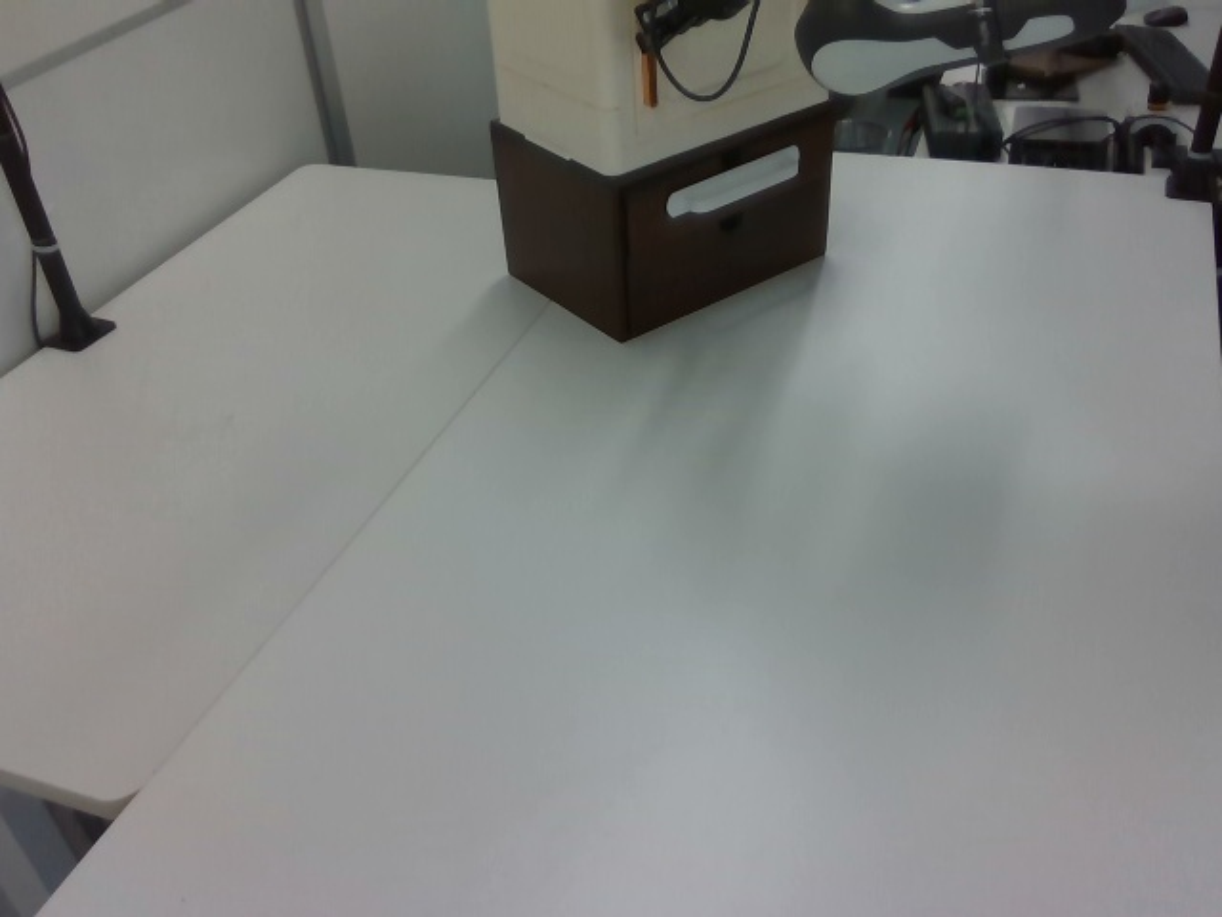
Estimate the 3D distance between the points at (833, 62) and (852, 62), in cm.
1.6
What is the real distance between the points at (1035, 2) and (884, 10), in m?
0.12
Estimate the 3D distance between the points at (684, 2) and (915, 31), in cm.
26.5
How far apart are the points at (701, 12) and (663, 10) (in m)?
0.04
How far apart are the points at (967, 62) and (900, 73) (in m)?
0.05
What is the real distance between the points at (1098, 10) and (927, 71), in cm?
13.9
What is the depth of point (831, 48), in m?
0.97
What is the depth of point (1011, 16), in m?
0.90
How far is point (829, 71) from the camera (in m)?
0.98
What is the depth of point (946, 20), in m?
0.92
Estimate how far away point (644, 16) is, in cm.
113.0
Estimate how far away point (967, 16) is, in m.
0.91
